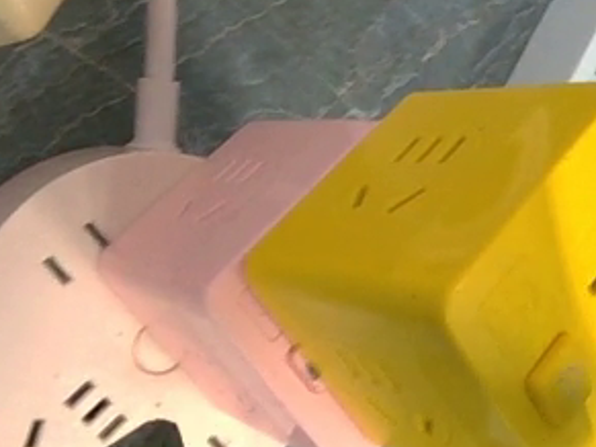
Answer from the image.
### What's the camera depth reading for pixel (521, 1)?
327 mm

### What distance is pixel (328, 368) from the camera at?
177 mm

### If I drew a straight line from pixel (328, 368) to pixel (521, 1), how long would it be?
200 mm

